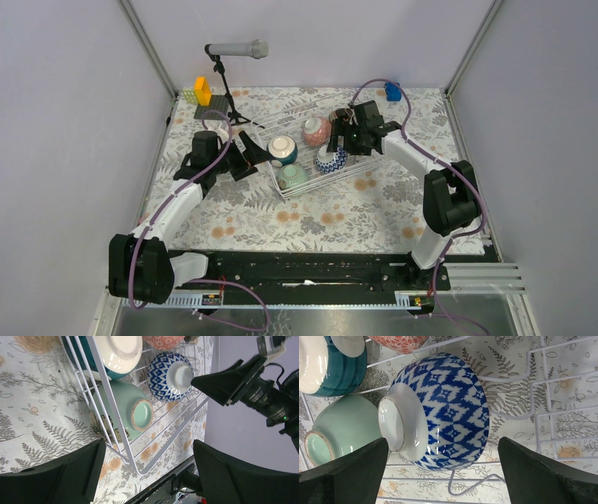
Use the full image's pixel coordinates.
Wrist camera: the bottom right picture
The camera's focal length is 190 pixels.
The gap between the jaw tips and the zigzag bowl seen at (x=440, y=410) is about 24mm.
